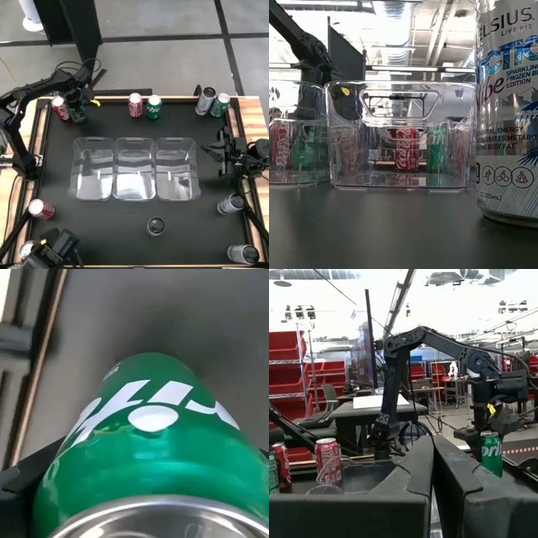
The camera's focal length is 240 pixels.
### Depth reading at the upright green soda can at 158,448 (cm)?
~5.5cm

